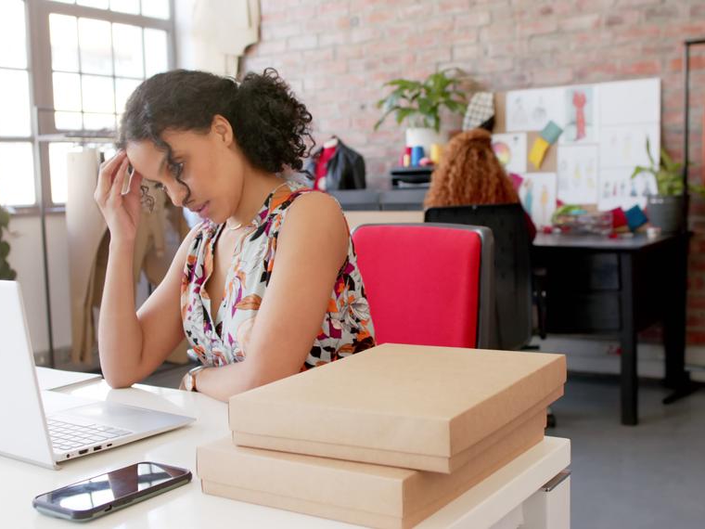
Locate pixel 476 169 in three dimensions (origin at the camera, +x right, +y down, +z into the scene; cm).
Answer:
(48, -37, 326)

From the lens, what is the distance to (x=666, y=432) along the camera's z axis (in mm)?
3314

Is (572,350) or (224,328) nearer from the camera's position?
(224,328)

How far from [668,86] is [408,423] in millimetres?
3757

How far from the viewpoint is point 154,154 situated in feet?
4.70

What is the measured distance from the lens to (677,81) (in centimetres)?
402

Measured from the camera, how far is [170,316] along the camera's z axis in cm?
165

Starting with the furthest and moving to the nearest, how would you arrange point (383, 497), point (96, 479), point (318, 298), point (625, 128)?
point (625, 128) > point (318, 298) > point (96, 479) > point (383, 497)

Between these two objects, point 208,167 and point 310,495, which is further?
point 208,167

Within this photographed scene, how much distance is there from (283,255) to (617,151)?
322cm

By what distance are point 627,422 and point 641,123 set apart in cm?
153

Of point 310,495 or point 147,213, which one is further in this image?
point 147,213

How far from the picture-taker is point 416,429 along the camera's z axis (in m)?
0.74

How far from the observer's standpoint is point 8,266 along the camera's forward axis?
14.2ft

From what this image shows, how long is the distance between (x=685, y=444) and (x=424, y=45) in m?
2.62

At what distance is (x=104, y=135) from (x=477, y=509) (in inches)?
164

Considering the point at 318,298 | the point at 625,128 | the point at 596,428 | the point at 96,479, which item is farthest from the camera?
the point at 625,128

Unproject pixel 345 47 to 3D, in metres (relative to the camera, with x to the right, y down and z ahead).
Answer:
(-0.04, -1.29, 5.02)

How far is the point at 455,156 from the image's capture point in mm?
3276

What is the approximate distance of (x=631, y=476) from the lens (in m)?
2.83

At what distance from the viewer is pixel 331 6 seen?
504 centimetres

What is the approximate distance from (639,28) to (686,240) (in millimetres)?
1064

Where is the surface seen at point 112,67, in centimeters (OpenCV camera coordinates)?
(-149, -123, 526)
